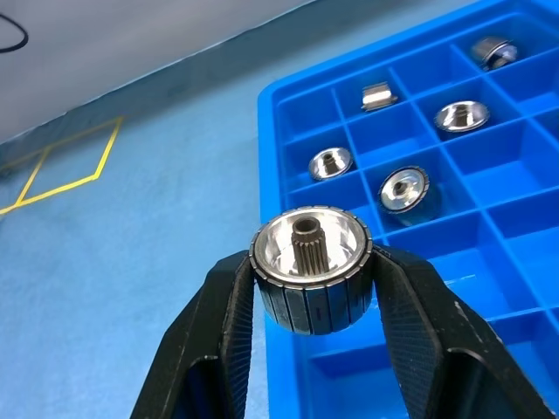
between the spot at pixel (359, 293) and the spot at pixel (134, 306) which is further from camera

The spot at pixel (134, 306).

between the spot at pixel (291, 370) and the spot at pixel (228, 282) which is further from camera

The spot at pixel (291, 370).

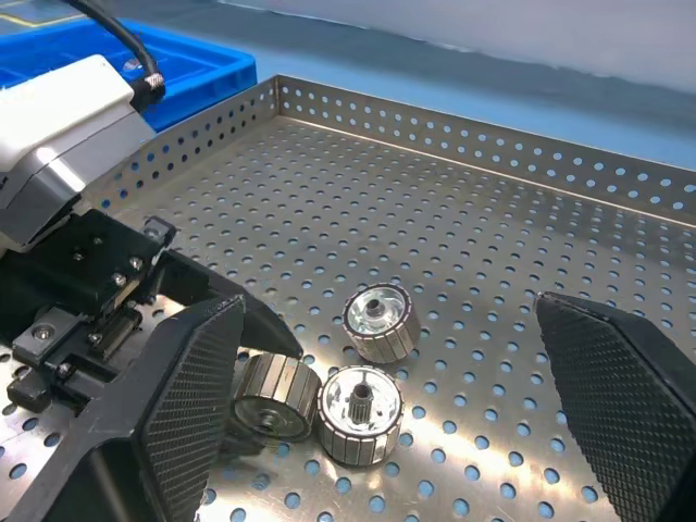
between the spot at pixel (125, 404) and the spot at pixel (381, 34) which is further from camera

The spot at pixel (381, 34).

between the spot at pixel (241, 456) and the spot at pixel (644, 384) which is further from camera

The spot at pixel (241, 456).

